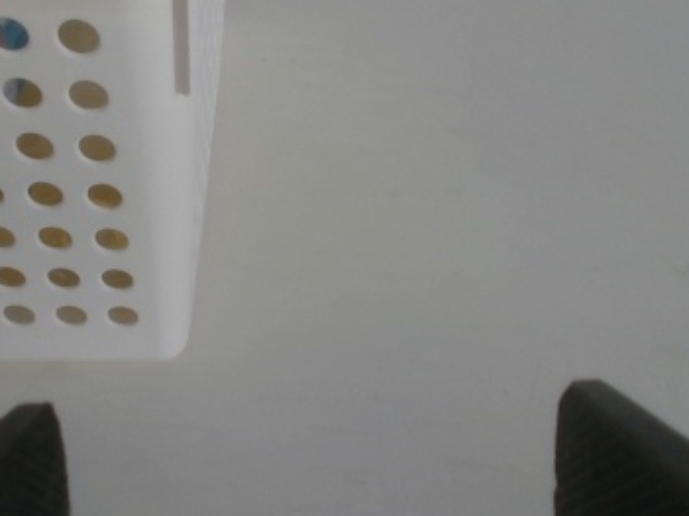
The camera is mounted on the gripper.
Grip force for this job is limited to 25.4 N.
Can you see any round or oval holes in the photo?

Yes, rows of them.

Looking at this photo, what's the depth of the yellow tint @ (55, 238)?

Roughly 24.6 cm

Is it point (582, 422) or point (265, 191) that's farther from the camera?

Point (265, 191)

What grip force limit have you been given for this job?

25.4 N

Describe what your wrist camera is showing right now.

A white plastic basket with rows of oval holes stands at the upper left on a plain, pale surface. Something blue shows through a hole near the top left corner, and the rest of the surface is mostly bare. Two dark gripper fingertips show at the lower left and lower right.

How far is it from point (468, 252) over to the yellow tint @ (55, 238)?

Roughly 15.0 cm

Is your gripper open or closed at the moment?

My gripper is open, with its two fingertips wide apart.

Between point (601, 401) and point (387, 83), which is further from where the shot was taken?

Point (387, 83)

